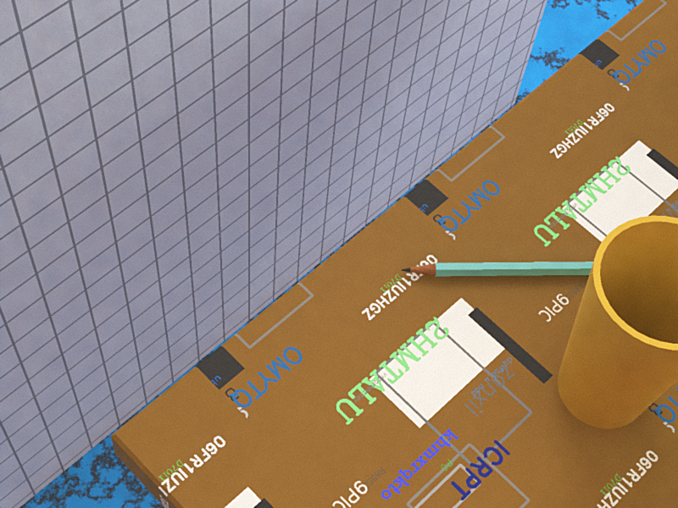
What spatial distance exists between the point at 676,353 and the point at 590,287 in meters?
0.046

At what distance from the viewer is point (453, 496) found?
58.5 centimetres

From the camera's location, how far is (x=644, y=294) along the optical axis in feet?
1.904

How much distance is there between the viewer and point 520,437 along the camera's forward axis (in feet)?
1.975

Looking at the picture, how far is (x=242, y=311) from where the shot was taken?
1.481m

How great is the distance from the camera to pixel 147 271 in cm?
121.1

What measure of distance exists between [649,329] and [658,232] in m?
0.073

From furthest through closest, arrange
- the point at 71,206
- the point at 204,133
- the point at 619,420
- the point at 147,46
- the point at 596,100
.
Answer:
1. the point at 204,133
2. the point at 71,206
3. the point at 147,46
4. the point at 596,100
5. the point at 619,420

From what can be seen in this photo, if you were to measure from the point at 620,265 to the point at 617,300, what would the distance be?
33 millimetres

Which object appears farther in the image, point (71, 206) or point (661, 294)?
point (71, 206)

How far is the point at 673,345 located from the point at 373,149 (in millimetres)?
949

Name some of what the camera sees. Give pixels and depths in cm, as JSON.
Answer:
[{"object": "pencil", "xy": [503, 268], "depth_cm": 64.0}]

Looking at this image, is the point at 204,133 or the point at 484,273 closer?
the point at 484,273

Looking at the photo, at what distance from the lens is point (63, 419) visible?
4.282ft

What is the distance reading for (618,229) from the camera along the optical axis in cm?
53.1

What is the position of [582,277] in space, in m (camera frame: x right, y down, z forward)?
(0.130, 0.012, 0.649)

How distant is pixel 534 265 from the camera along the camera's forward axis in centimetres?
64.2

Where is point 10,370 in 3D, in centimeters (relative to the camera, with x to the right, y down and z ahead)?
(-30.8, 10.9, 113.9)
